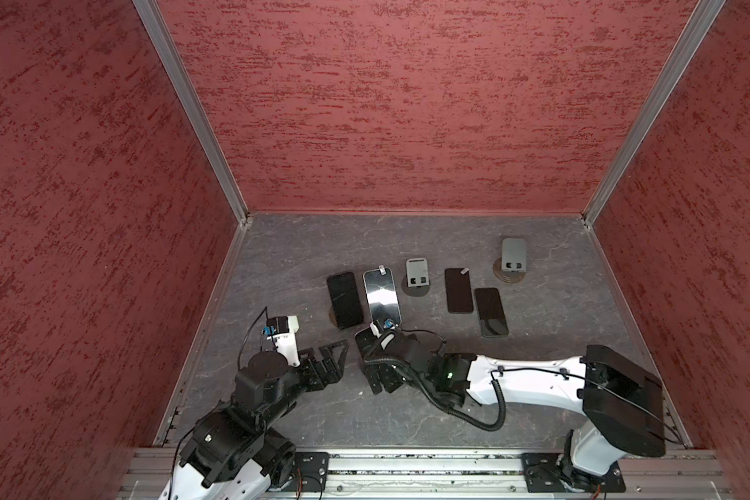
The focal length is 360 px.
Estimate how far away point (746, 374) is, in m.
0.71
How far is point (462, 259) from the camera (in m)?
1.12
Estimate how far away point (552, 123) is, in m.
1.00
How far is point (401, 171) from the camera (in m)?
1.12
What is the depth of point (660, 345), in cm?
93.9
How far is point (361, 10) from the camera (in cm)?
78.3
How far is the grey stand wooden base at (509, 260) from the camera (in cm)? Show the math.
Physical span ≈ 13.9 cm
Opposite edges: (509, 236), (509, 284)
Span in pixels = 284 − 236 = 48 px
Depth = focal length × physical span / span in pixels = 360 × 13.9 / 48 = 104.2 cm
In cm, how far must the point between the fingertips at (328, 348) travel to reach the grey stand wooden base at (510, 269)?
55.9
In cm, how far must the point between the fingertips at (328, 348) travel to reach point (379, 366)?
11.0
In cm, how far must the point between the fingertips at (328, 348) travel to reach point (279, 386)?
19.9
